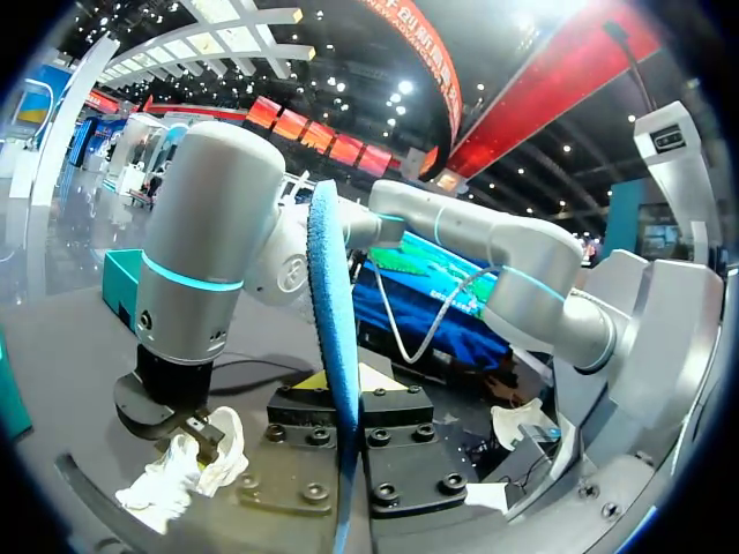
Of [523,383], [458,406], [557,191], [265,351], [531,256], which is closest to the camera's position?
[531,256]

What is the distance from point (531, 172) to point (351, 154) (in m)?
4.767

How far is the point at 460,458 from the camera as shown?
1396mm

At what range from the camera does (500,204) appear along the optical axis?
21.130ft

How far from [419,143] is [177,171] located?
676.3cm

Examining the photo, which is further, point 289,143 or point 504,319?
point 289,143

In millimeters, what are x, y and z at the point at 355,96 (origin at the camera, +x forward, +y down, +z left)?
(4767, -4364, 156)

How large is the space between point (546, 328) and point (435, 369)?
119.81 inches

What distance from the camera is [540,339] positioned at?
27.3 centimetres

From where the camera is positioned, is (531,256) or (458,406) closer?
(531,256)

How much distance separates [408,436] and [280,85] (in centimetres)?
736.0

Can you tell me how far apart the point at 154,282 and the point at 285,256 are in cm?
13.5

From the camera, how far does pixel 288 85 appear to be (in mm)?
4840

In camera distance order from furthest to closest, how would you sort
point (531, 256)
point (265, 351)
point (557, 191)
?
point (557, 191), point (265, 351), point (531, 256)

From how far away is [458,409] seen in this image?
2195mm

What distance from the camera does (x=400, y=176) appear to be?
6.347 metres

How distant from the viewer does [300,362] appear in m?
0.705

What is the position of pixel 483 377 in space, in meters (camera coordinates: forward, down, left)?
(3.102, 1.520, -1.817)

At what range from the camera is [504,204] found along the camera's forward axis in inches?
251.71

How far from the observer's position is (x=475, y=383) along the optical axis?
2.988 metres

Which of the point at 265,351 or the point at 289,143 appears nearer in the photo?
the point at 265,351

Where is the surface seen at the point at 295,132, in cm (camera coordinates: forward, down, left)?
(568.6, -394.2, 181.8)

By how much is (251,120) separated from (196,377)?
738.2 centimetres
